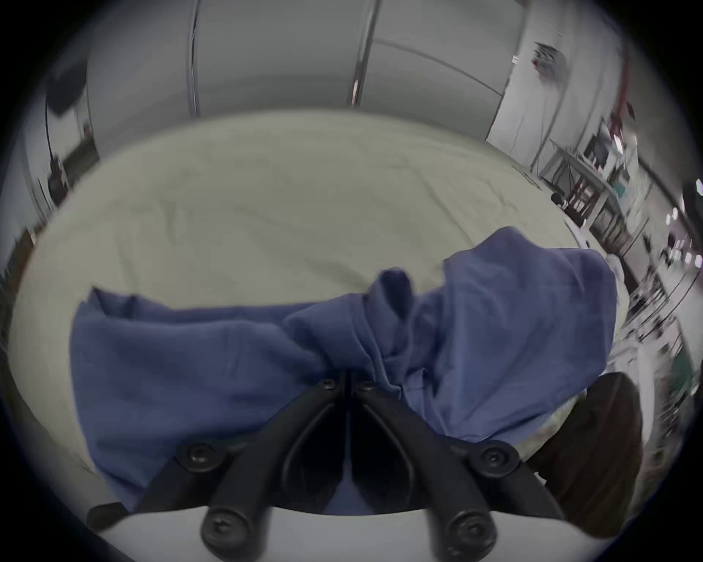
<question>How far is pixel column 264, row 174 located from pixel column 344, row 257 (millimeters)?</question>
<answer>Roughly 155 mm in a straight line.</answer>
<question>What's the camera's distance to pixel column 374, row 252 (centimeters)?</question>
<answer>Close to 16.3 cm.</answer>
